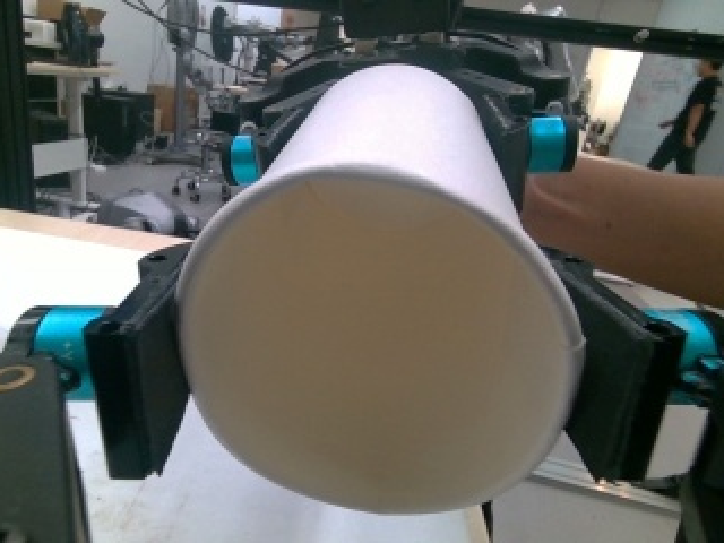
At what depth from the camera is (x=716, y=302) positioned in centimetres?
30.2

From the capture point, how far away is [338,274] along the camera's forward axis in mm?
81

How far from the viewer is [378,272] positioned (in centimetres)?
8.1

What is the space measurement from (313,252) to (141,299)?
3.1 centimetres

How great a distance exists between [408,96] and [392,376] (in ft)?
0.187

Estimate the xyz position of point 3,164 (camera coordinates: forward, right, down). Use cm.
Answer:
(116.3, -91.3, -27.5)

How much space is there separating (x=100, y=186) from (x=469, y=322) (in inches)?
130.04

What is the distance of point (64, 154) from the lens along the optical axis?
2374 millimetres

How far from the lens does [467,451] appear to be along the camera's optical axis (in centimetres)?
8.7

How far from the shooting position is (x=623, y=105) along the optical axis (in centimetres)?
345.0

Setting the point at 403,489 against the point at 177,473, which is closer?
the point at 403,489

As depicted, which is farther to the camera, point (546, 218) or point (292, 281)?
point (546, 218)

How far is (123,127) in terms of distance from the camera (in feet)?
10.751

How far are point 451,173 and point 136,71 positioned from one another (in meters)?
4.210

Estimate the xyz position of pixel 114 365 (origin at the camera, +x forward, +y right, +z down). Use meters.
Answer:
(0.073, -0.038, 0.015)

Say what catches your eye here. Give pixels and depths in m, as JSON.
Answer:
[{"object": "cup", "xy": [378, 340], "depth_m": 0.085}]

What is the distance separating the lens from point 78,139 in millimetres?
2454

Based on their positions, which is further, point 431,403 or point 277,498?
point 277,498
